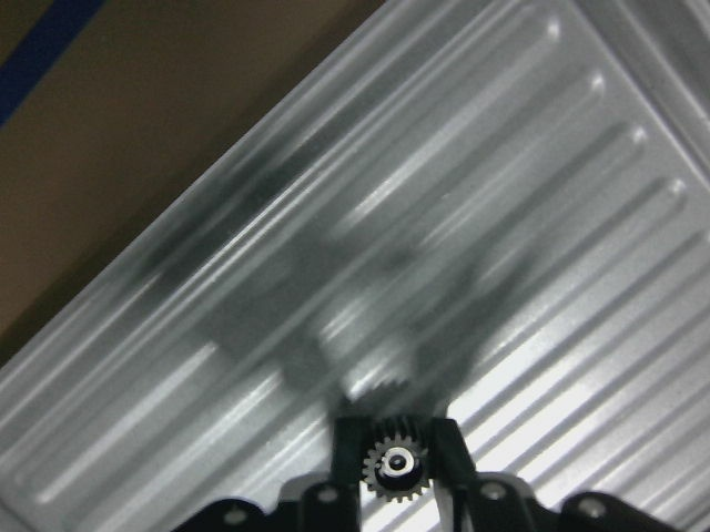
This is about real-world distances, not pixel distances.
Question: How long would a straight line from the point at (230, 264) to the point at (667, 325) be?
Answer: Around 12.8 centimetres

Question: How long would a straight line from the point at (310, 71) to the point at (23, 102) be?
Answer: Around 7.9 centimetres

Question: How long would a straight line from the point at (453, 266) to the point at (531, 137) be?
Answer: Around 4.1 centimetres

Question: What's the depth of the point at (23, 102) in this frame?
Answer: Around 13.9 centimetres

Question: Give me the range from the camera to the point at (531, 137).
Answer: Around 14.1 centimetres

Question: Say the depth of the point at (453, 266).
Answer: Around 14.6 centimetres

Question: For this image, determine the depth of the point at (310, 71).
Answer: Around 14.0 centimetres

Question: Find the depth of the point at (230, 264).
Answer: Around 14.4 centimetres

